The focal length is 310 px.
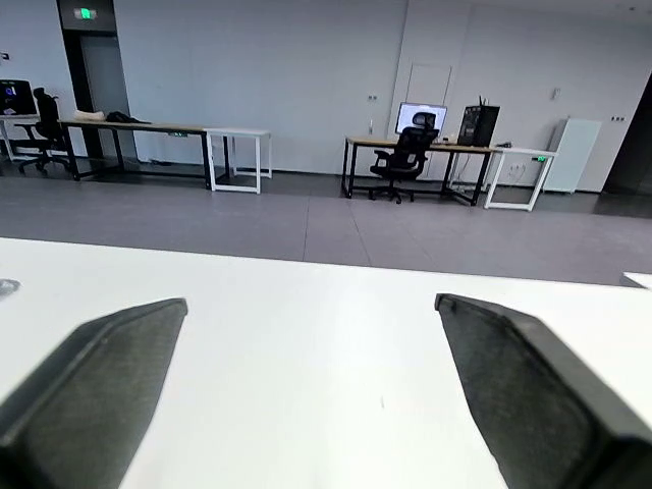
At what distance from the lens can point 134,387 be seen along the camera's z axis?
7.1 cm

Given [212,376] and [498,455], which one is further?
[212,376]

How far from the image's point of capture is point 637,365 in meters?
0.296

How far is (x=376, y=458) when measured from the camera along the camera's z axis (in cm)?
19.8

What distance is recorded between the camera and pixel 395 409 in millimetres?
231

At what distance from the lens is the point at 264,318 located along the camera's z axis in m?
0.316

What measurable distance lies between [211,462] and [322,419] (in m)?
0.075

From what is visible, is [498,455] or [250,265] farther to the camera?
[250,265]

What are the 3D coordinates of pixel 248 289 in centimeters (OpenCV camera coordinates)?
(-8.8, 2.7, 36.0)

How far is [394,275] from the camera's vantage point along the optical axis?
0.416 meters

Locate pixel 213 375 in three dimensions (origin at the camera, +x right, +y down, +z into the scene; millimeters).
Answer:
(-88, 87, 248)

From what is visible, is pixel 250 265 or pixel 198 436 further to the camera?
pixel 250 265

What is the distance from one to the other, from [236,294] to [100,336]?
29.1 centimetres

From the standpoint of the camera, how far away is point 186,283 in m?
0.364

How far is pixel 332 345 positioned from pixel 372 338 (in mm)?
41

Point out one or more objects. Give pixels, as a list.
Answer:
- monitor (408,111)
- green sign (87,15)

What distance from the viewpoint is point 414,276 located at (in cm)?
41.8

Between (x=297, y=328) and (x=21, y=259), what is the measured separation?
382mm
